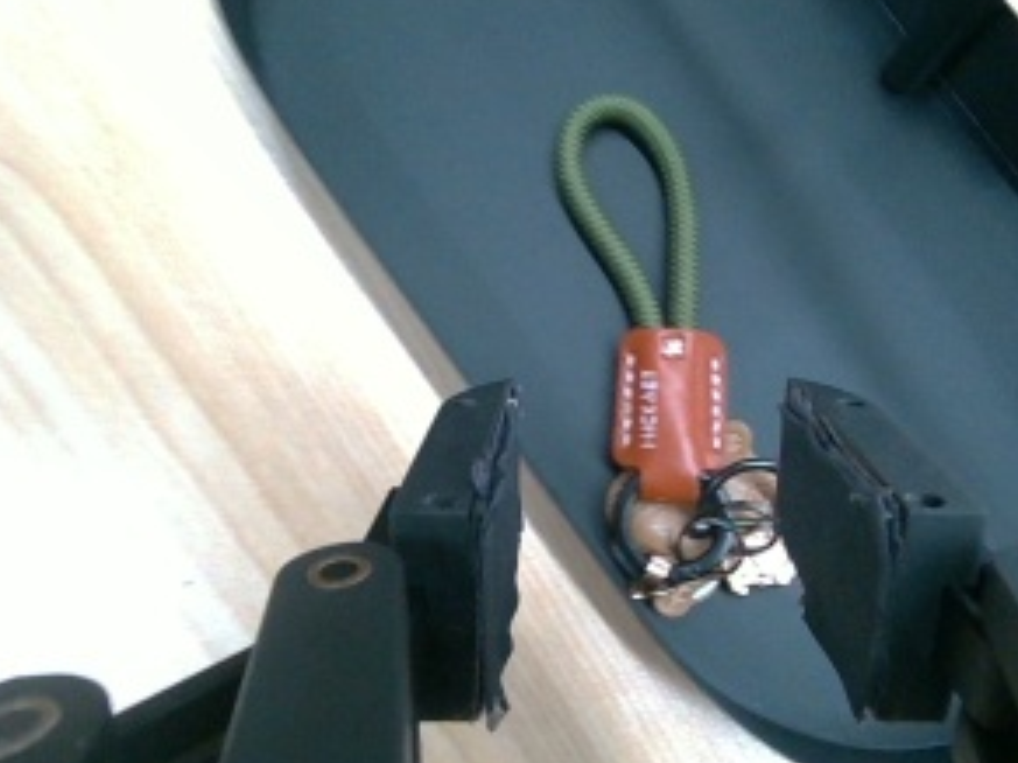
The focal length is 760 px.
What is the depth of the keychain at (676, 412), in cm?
19.0
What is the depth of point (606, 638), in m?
0.180
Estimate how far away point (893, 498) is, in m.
0.074
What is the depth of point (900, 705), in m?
0.077
